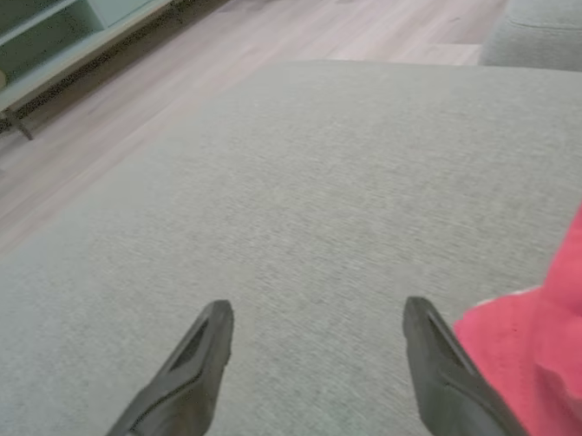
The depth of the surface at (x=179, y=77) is 1.76 m.
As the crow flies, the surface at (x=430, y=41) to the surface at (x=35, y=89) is 1.62 m.
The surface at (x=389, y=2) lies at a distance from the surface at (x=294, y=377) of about 1.65 m.
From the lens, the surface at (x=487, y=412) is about 0.07 m away.
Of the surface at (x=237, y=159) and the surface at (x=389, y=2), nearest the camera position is the surface at (x=237, y=159).
